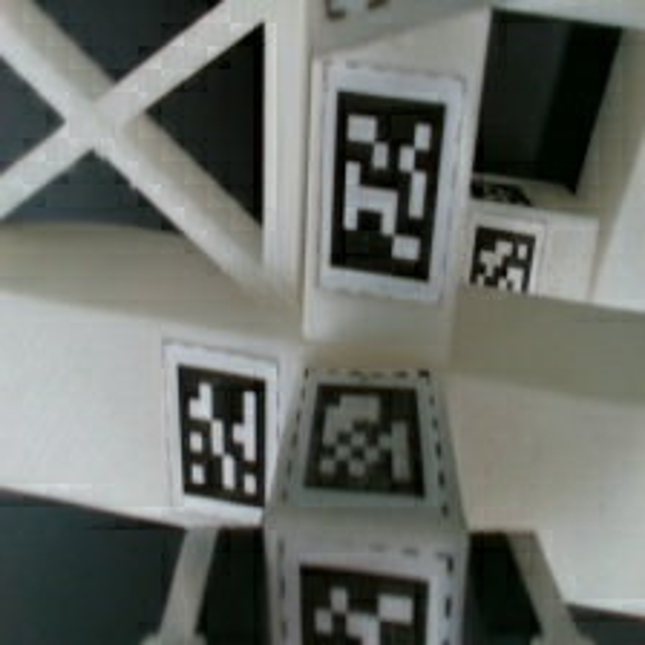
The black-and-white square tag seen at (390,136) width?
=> Approx. 2.4 cm
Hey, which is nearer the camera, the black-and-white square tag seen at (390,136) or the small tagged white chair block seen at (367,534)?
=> The small tagged white chair block
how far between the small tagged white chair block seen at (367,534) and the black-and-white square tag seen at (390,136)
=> Approx. 4.1 cm
